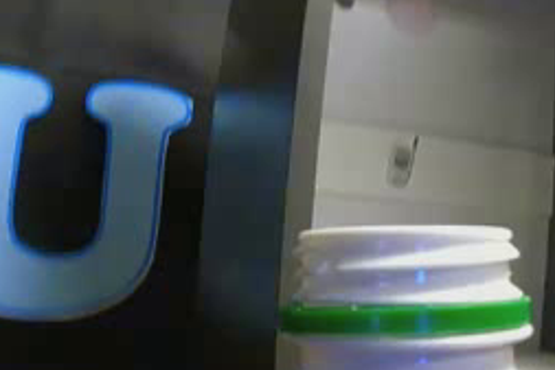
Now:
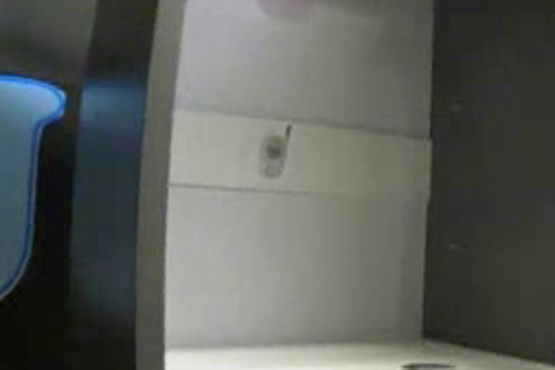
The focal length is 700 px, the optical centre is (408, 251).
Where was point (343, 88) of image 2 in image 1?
[468, 102]
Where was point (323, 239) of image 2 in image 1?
hidden
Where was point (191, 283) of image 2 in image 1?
hidden
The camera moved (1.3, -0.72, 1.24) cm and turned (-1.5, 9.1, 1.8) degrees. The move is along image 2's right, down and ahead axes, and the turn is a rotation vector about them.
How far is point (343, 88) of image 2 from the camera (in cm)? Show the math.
Match in image 1: (468, 102)
Lens distortion: too large to triangulate
Depth by eye ~ 71.5 cm
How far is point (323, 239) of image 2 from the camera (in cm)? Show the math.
Match in image 1: hidden, so can't triangulate
Depth by eye ~ 70.7 cm
